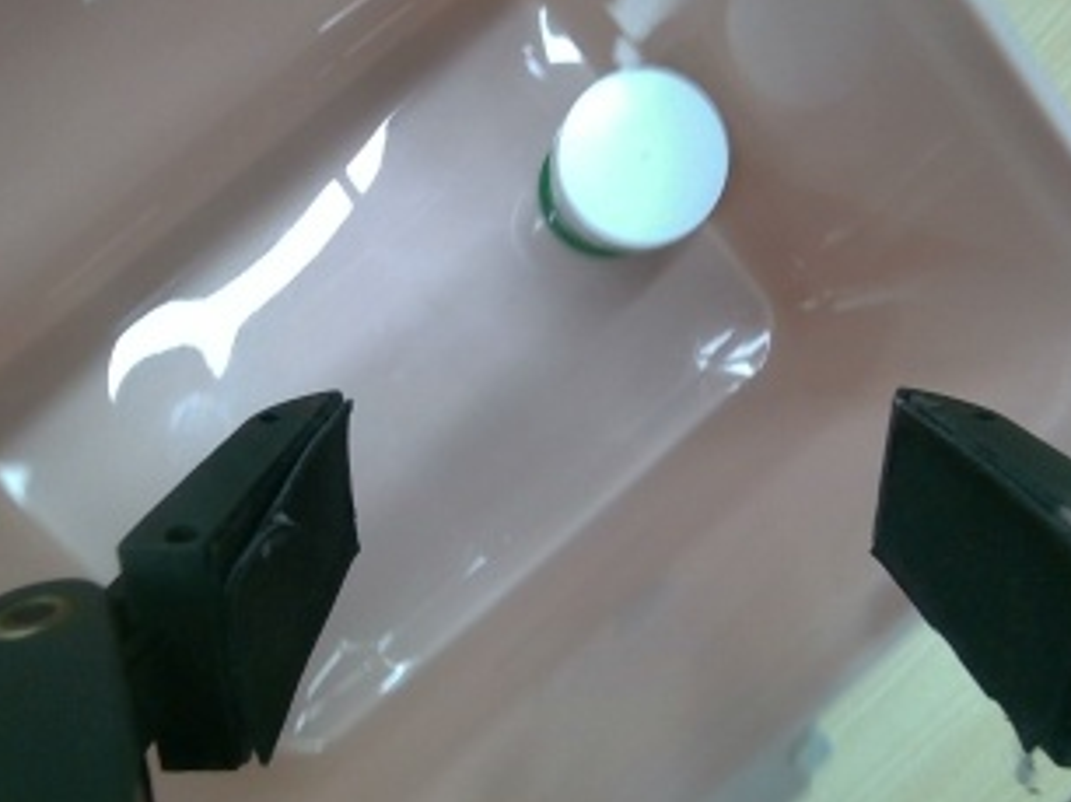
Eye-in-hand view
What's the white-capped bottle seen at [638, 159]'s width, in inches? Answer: around 1.7 inches
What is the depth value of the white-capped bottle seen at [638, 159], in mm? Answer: around 175 millimetres
